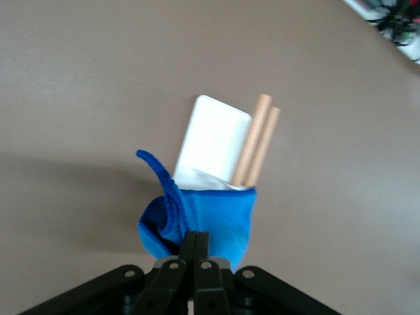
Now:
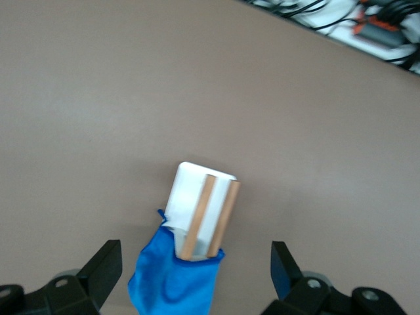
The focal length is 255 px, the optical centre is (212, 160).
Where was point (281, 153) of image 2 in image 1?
[285, 96]
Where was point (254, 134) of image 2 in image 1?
[265, 74]
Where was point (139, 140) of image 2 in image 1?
[154, 67]
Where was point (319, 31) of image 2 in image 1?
out of view
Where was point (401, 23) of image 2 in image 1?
out of view
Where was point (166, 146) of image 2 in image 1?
[182, 77]
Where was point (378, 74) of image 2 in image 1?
[359, 32]
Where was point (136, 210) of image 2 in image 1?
[150, 148]
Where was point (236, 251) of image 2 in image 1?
hidden
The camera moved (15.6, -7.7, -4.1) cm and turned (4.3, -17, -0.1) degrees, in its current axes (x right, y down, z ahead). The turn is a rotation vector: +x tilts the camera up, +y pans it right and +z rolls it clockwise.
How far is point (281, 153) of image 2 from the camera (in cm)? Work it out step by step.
Match in image 1: (285, 96)
Lens distortion: small
With the camera's turn undone = (285, 96) rotated by (-4.3, 17, 0.1) degrees = (375, 109)
Shift in x = 375 - 281 = 94 px
Pixels from centre = 375 - 212 = 163 px
Depth = (focal length * move right - pixels from centre * move ahead) / shift = (255 * 15.6 - 163 * (-4.1)) / 94 = (3978 - (-668.3)) / 94 = 4646.3 / 94 = 49.4 cm
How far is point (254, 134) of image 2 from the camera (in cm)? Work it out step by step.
Match in image 1: (265, 74)
Lens distortion: small
With the camera's turn undone = (265, 74) rotated by (-4.3, 17, 0.1) degrees = (350, 87)
Shift in x = 350 - 254 = 96 px
Pixels from centre = 350 - 212 = 138 px
Depth = (focal length * move right - pixels from centre * move ahead) / shift = (255 * 15.6 - 138 * (-4.1)) / 96 = (3978 - (-565.8)) / 96 = 4543.8 / 96 = 47.3 cm
